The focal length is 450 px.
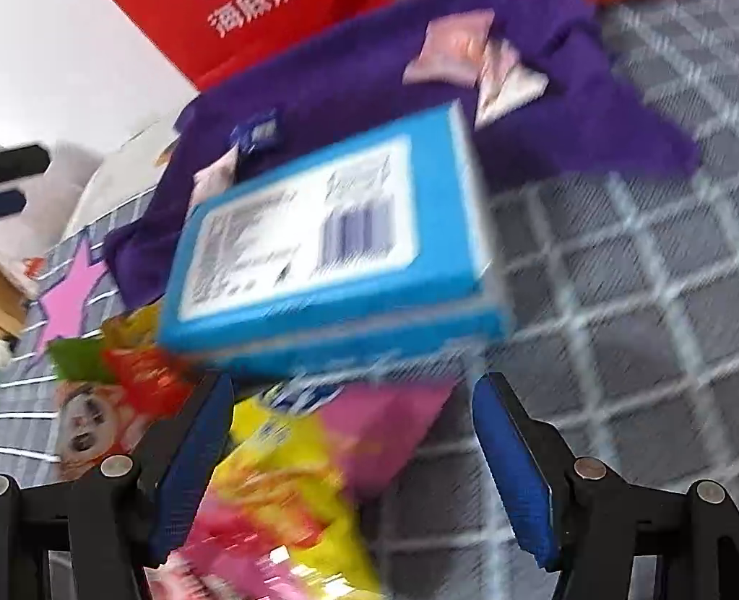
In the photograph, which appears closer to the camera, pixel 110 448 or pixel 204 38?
pixel 110 448

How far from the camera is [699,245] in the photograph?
151 millimetres

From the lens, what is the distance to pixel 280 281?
0.171 meters

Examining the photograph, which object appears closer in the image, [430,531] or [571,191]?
[430,531]

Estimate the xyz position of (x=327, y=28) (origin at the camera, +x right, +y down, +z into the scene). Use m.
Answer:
(-0.037, -0.251, 0.357)

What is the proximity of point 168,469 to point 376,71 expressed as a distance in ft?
1.071

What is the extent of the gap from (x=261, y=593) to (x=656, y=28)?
0.381 metres

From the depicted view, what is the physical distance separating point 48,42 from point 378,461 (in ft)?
2.149

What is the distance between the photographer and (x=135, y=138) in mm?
551

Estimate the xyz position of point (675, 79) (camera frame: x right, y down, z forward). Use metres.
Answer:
(0.181, -0.123, 0.190)

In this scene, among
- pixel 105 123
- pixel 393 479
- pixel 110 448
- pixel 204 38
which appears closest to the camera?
pixel 393 479

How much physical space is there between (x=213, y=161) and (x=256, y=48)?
133mm

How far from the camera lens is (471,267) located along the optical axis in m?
0.139

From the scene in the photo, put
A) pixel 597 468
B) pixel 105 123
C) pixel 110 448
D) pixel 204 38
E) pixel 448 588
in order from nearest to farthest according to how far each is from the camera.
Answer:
pixel 597 468 → pixel 448 588 → pixel 110 448 → pixel 204 38 → pixel 105 123

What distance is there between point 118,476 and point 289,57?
0.382 metres

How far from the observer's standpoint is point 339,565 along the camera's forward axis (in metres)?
0.126

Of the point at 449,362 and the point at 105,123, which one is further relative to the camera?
the point at 105,123

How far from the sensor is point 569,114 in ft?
0.586

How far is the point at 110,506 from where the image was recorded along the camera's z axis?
62 mm

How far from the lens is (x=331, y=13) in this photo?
1.135 feet

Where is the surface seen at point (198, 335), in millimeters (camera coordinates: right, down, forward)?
(-75, 16, 185)

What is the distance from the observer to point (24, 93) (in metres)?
0.472

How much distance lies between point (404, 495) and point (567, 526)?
0.107m
